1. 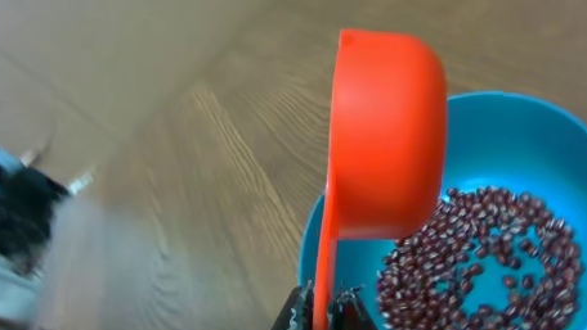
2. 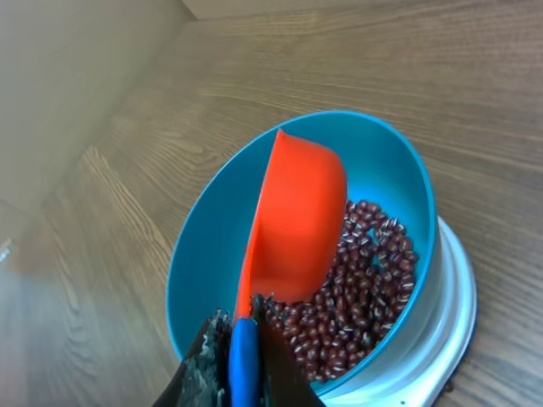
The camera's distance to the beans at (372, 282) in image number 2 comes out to twenty-two centimetres.
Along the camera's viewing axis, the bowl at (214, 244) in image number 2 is twenty-seven centimetres out.
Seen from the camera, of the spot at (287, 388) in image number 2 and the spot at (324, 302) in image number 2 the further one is the spot at (324, 302) in image number 2.
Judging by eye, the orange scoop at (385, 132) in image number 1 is nine centimetres from the camera.
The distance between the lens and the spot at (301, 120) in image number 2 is twenty-four centimetres.
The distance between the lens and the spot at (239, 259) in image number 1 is forty-six centimetres.
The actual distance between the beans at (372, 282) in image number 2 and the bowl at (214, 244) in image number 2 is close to eleven centimetres.
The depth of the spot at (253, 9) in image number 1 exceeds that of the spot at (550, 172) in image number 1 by seventy centimetres.
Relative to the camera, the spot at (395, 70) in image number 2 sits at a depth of thirty-seven centimetres.
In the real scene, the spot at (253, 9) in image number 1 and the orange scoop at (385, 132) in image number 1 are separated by ninety-one centimetres, point to point.
